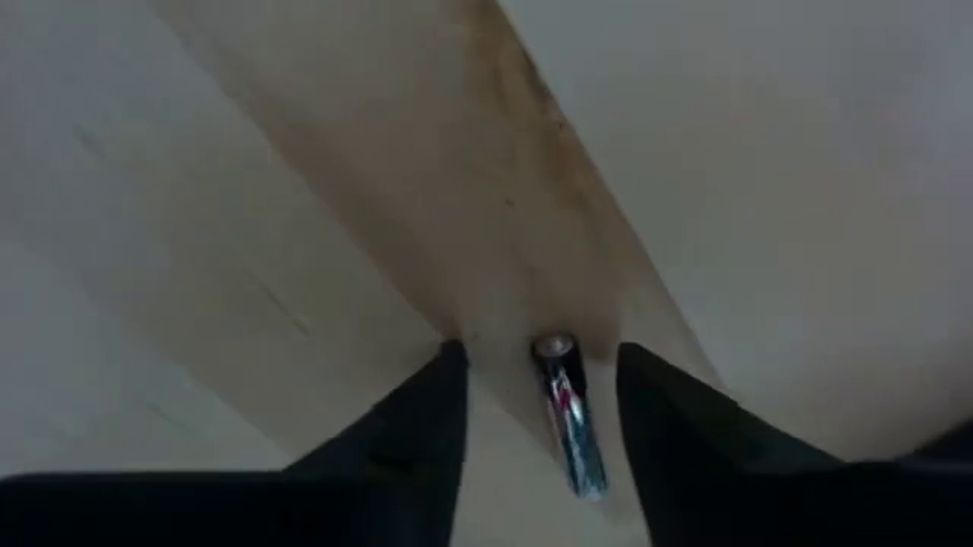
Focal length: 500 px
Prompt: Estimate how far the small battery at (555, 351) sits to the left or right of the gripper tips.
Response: 0.3 centimeters right

